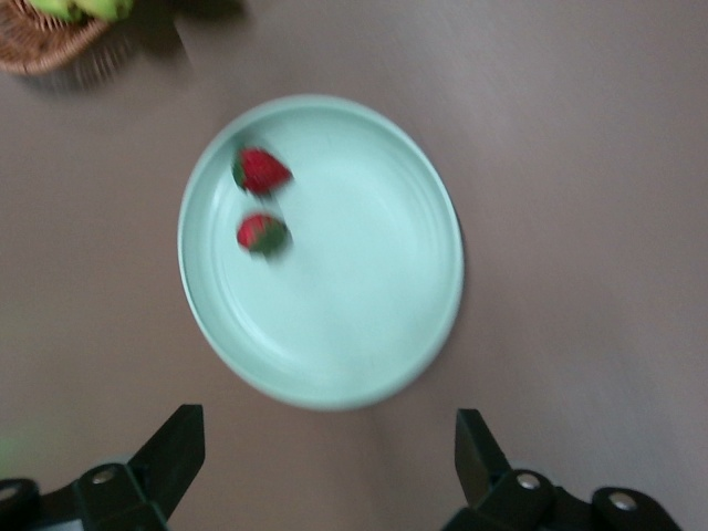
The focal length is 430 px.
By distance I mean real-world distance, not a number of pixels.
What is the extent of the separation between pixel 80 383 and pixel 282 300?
0.239 meters

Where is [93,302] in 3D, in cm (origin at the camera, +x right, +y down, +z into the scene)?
(-23.4, 2.9, 37.8)

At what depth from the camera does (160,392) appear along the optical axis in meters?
0.368

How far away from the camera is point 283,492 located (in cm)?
34.2

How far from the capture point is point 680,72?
22.5cm

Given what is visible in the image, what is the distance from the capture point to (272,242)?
0.289m

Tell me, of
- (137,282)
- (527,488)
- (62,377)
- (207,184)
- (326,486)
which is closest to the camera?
(527,488)

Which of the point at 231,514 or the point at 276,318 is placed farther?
the point at 231,514

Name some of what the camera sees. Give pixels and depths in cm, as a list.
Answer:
- plate [365, 366]: 29.2 cm

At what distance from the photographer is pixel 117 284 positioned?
0.366 metres

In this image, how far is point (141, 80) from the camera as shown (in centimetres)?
32.9

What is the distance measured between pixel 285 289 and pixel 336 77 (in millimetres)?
148

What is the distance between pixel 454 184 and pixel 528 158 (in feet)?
0.148

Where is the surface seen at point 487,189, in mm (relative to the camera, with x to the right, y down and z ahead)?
(80, -49, 263)

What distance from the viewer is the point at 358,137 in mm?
272

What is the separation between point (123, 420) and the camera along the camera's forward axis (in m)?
0.387

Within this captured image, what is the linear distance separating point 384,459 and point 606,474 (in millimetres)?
144

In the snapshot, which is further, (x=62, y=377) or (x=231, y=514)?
(x=62, y=377)
